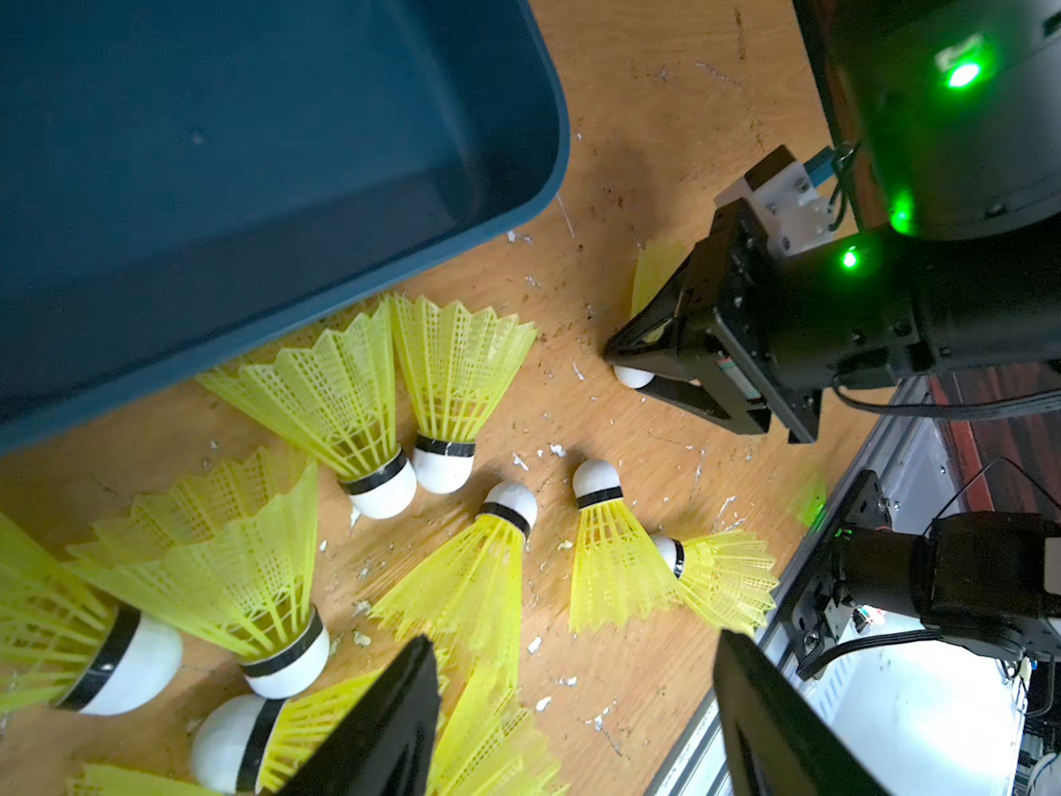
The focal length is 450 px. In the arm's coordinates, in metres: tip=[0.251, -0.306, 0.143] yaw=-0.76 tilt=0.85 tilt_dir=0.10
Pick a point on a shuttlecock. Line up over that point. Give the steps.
Shuttlecock: pixel (79, 634)
Where the gripper would land: (392, 558)
Error right in the picture ≈ -0.092 m
Error up in the picture ≈ -0.006 m
Picture right, in the arm's axes = (cos(yaw), sin(yaw)) = (cos(-0.76), sin(-0.76)) = (0.725, -0.689)
Picture up, in the arm's axes = (-sin(yaw), cos(yaw)) = (0.689, 0.725)
Move = error right × picture right + error up × picture up = -0.092 × (0.725, -0.689) + (-0.006) × (0.689, 0.725) = (-0.071, 0.059) m
Goal = tip + move = (0.251, -0.306) + (-0.071, 0.059) = (0.180, -0.247) m
Length of the move = √((-0.071)² + 0.059²) = 0.092 m
Lined up to begin with (within 0.02 m)? 0.092 ≥ 0.02, so no
